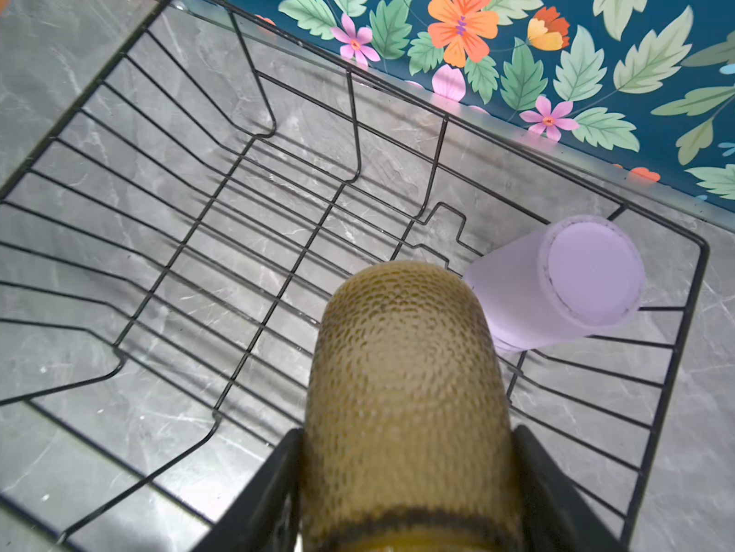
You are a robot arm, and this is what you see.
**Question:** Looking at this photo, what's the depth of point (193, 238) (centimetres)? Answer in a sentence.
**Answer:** Along the camera's viewing axis, point (193, 238) is 34.7 cm out.

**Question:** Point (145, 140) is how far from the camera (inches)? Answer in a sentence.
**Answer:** Relative to the camera, point (145, 140) sits at a depth of 14.9 in.

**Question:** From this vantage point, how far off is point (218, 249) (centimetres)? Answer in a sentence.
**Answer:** In camera coordinates, point (218, 249) has a depth of 34.2 cm.

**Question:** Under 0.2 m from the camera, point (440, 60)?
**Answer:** nope

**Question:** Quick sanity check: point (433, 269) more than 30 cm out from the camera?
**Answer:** nope

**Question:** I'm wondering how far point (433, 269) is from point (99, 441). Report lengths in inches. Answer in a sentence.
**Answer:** Going straight from point (99, 441) to point (433, 269) covers 14.4 in.

